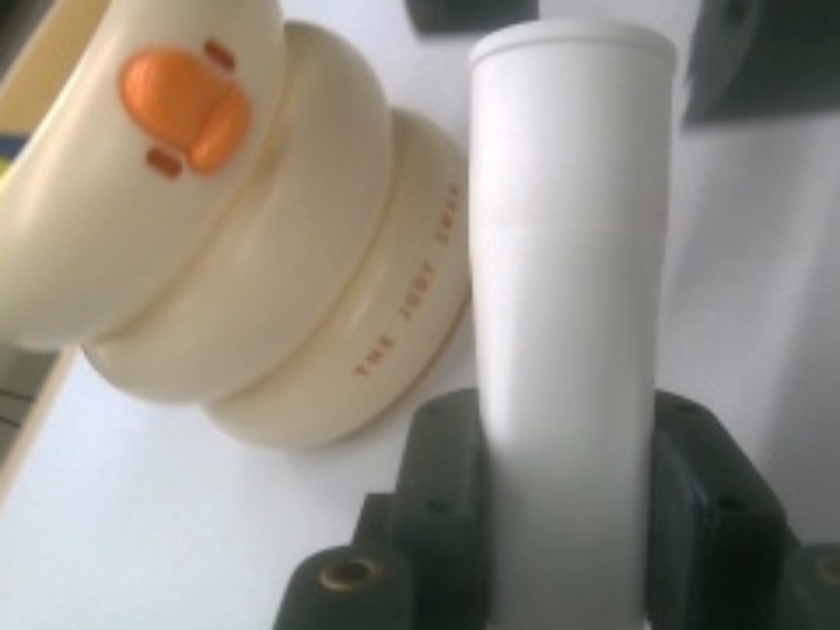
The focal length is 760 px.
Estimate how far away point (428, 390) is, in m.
0.195
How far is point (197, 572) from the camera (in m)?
0.231
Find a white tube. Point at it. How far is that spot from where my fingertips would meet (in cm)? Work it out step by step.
Where the fingertips would meet: pixel (548, 456), depth ≈ 11.4 cm
White tube: pixel (572, 78), depth ≈ 7.7 cm
Forward = object depth - fingertip depth = 7.7 - 11.4 = -3.7 cm
Right of the fingertips ≈ -0.1 cm
Down from the fingertips ≈ -4.1 cm
Straight-line distance = √(forward² + right² + down²) = √((-3.7)² + (-0.1)² + (-4.1)²) = 5.5 cm
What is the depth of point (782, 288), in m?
0.142
